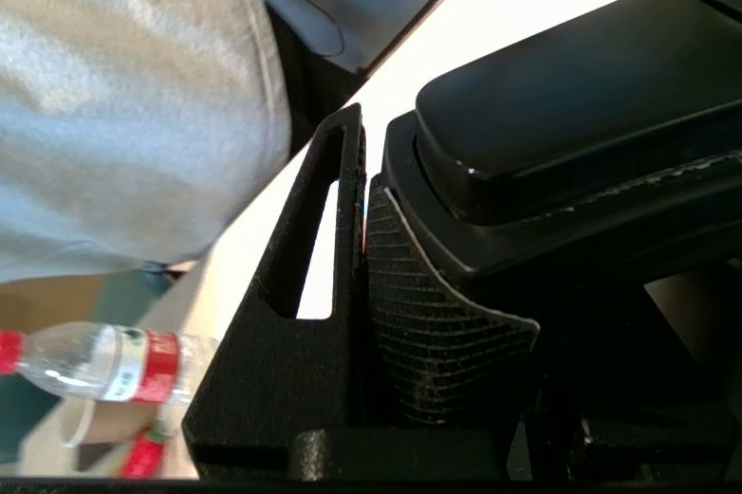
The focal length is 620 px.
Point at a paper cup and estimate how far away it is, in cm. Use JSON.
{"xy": [97, 421], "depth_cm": 60.5}
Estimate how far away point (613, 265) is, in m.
0.07
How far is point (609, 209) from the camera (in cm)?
6.4
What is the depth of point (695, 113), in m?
0.06
